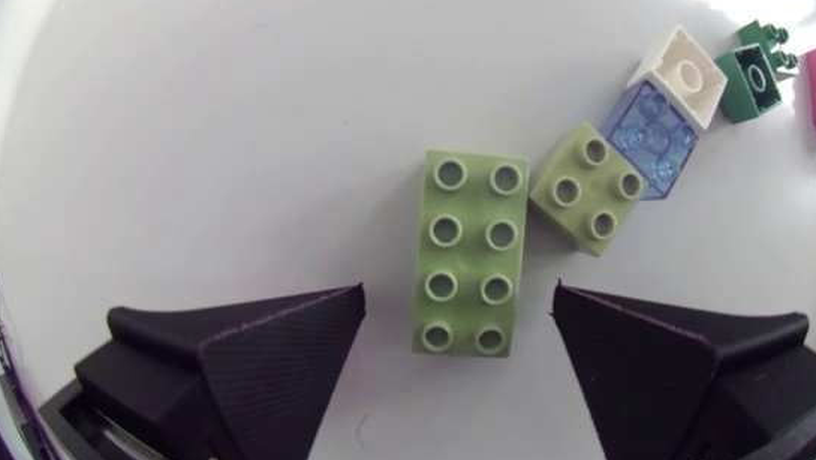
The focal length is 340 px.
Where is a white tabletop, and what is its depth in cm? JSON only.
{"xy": [217, 111], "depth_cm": 11.6}
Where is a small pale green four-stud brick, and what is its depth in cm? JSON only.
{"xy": [587, 188], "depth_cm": 9.9}
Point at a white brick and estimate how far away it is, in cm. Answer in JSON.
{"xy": [684, 72], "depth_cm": 10.2}
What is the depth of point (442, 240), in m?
0.10
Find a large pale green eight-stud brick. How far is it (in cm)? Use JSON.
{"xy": [470, 253], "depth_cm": 9.7}
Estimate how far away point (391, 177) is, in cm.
11.8
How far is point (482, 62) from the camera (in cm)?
11.9
